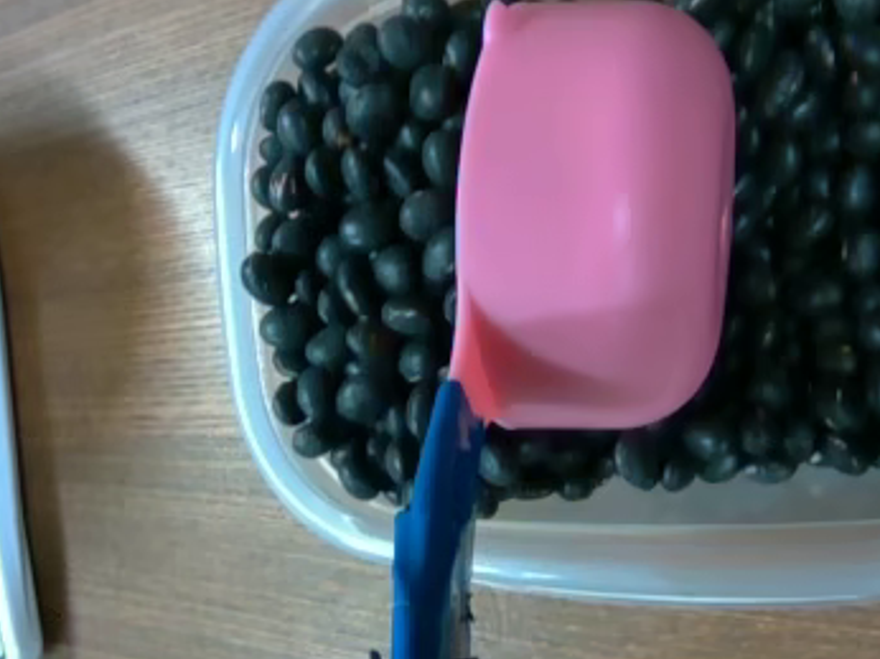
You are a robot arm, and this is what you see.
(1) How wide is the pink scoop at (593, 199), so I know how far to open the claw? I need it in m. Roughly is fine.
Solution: 0.04 m
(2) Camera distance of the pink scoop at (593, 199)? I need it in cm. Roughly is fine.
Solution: 12 cm
